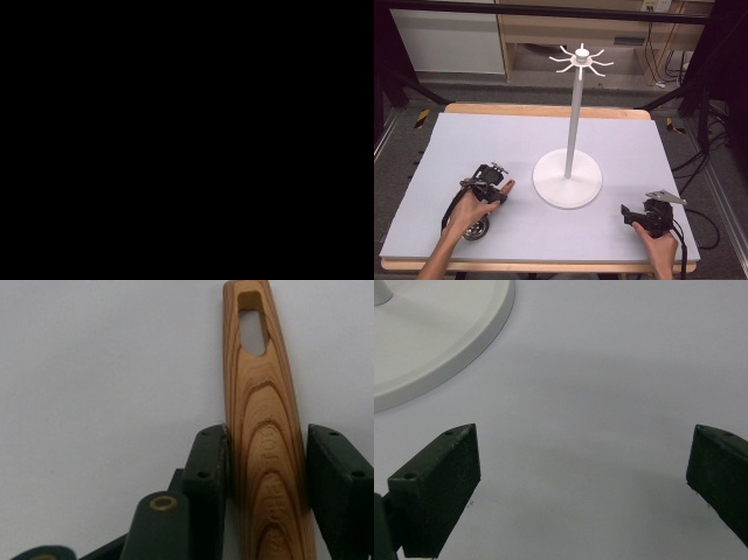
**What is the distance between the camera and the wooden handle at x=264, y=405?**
8.7 cm

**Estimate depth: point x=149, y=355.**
11.5 cm

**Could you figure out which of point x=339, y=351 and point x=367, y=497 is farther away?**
point x=339, y=351

